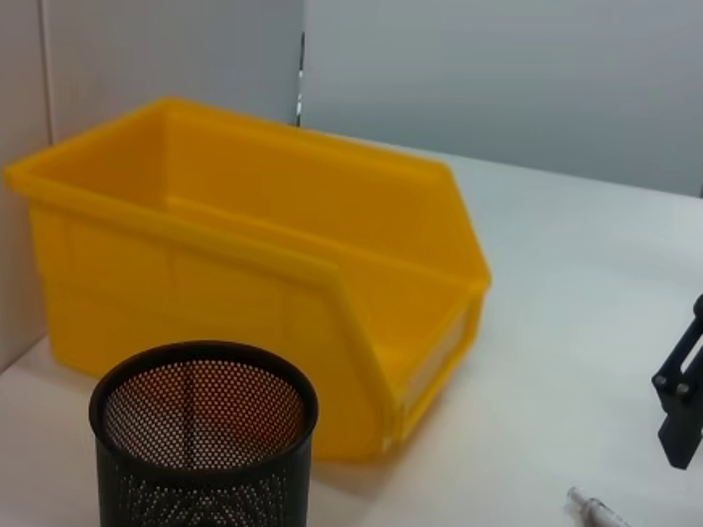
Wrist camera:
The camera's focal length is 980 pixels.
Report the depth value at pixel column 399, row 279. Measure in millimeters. 558 mm
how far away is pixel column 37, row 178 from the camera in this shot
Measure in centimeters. 47.8 cm
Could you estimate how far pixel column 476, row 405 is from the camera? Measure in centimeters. 54.7 cm
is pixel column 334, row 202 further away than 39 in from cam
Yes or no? no
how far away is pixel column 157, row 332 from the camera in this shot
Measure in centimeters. 49.4 cm
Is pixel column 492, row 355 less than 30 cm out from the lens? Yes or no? no
